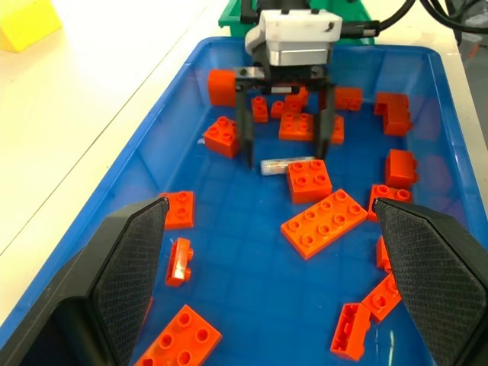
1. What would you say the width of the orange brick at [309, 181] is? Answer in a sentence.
The orange brick at [309, 181] has a width of 0.032 meters.
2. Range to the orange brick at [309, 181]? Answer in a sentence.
Relative to the camera, the orange brick at [309, 181] sits at a depth of 0.236 meters.
